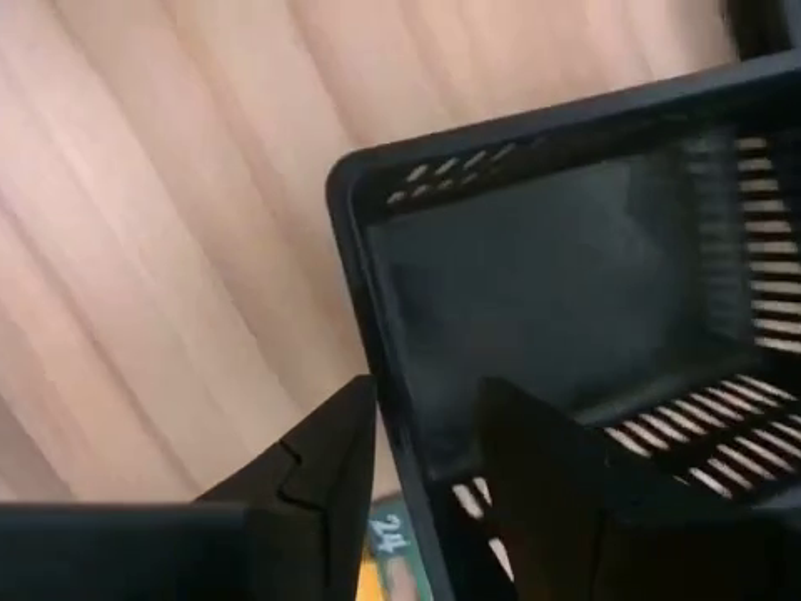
Question: Along the hand's own axes, what displacement gets it to the black basket near [636, 249]? A rough figure will do.
Answer: Right by 7 cm, up by 1 cm, forward by 8 cm

